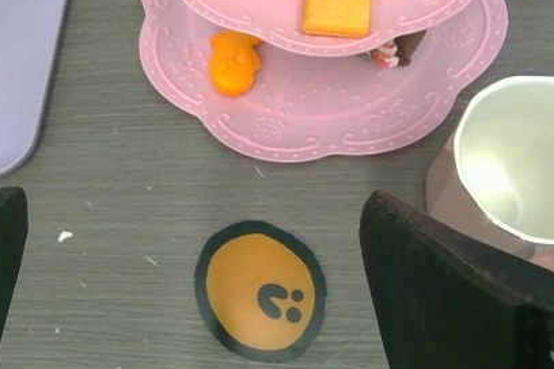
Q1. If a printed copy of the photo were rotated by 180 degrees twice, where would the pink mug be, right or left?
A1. right

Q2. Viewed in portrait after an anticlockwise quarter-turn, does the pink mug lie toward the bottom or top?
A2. top

